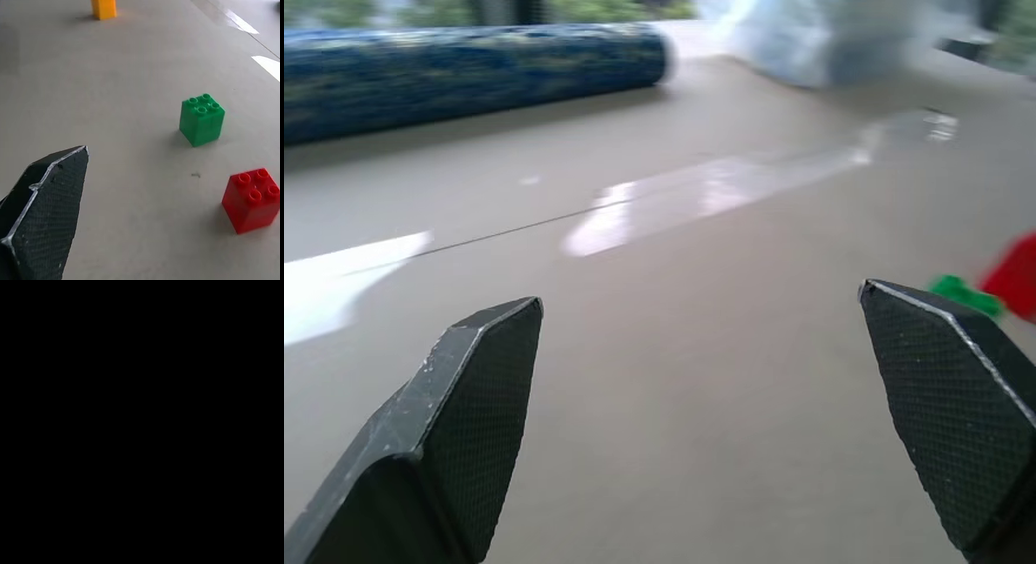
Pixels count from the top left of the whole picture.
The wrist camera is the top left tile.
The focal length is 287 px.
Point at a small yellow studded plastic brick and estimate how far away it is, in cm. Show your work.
Location: (104, 4)
Opposite edges: (92, 6), (115, 4)
Size in the image = √((115 - 92)² + (6 - 4)²) = 23 px
True size ≈ 3.9 cm
Distance = focal length × true size / size in the image = 287 × 3.9 / 23 = 48.7 cm
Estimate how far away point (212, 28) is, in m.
0.461
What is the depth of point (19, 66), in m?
0.371
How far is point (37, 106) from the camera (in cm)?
31.3
